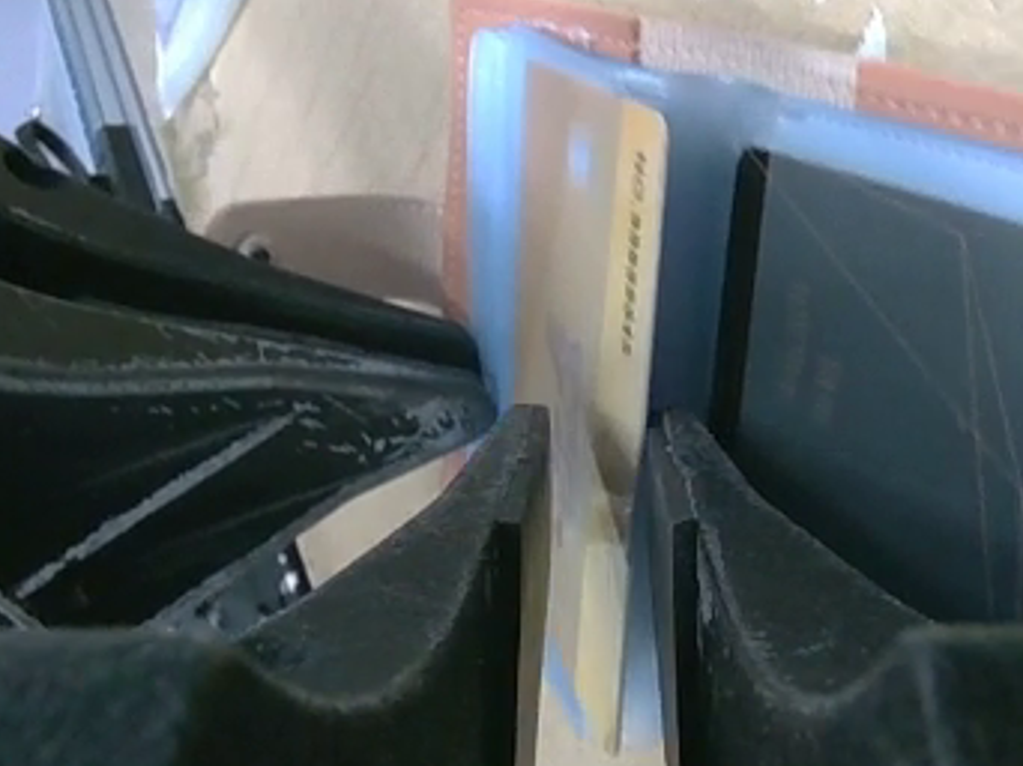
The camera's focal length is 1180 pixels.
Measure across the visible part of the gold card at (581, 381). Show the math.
Actual size: about 8.9 cm
Opposite edges: (564, 692), (598, 89)
Apparent size = sqrt((598 - 564)^2 + (692 - 89)^2) = 604 px
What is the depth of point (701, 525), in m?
0.100
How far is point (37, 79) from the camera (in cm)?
66.2
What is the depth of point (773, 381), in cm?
13.6
